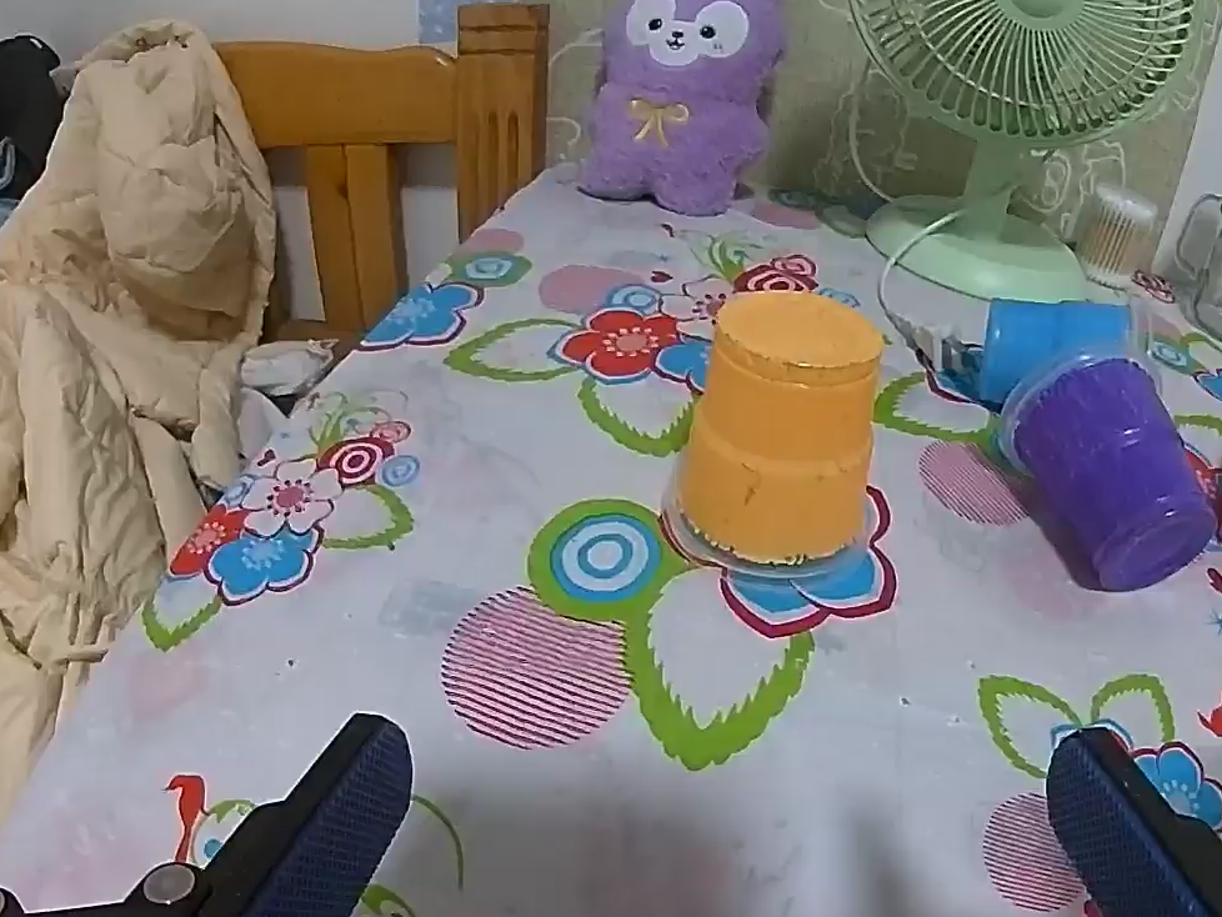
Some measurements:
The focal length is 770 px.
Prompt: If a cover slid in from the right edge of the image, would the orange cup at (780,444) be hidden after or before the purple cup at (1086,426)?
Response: After.

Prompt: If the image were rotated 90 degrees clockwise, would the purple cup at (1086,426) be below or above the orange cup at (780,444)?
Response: Below.

